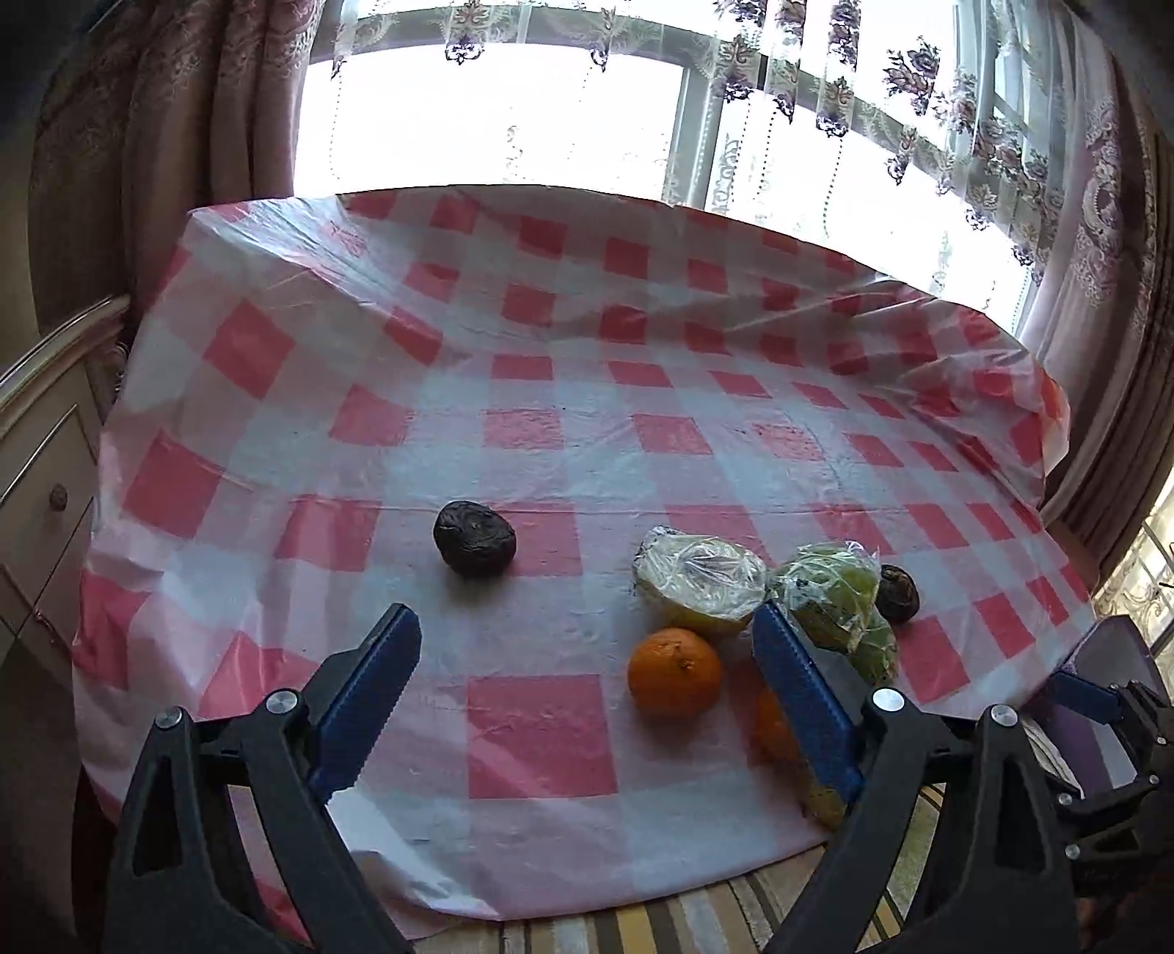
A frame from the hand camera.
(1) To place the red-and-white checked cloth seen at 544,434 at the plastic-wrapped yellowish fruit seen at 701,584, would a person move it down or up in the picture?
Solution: down
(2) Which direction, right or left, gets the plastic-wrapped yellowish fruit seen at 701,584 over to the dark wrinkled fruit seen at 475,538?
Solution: left
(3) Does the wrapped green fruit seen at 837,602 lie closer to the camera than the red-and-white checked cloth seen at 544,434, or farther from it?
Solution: closer
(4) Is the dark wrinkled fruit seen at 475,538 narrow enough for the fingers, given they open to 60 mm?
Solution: yep
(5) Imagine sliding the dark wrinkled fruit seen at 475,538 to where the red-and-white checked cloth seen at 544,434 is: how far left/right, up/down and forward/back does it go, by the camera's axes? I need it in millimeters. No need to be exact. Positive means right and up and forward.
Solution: (21, 63, 118)
